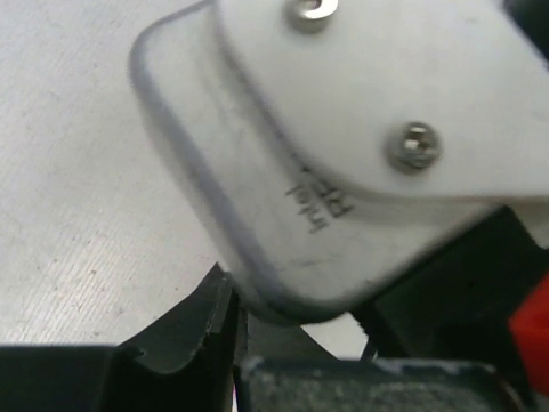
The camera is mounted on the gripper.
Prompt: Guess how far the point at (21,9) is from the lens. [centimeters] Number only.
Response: 30.3

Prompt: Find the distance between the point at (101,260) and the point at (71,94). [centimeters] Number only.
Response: 11.6

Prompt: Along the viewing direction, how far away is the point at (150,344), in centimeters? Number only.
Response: 7.7

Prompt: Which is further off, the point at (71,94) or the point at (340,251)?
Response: point at (71,94)

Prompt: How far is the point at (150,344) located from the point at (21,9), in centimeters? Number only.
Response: 31.6

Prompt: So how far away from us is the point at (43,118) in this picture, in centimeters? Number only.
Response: 29.3

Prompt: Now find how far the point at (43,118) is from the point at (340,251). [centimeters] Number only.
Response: 29.2

